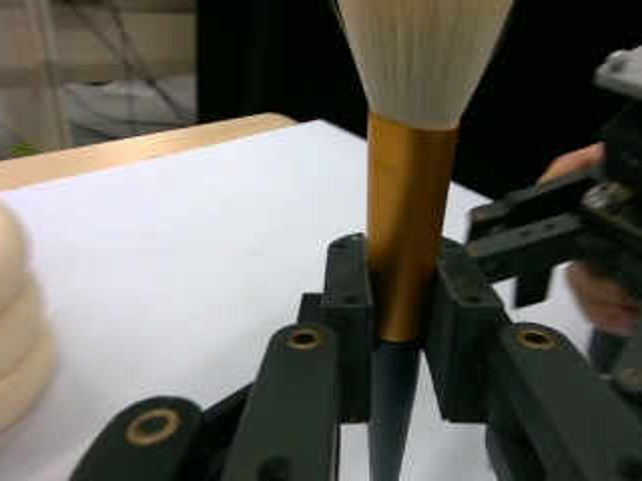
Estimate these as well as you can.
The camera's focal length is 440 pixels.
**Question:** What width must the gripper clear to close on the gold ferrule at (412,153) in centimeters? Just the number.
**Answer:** 1.4

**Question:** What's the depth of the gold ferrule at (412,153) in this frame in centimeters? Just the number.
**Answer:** 7.7

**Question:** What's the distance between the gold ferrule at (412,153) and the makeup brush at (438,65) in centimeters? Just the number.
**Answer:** 1.5

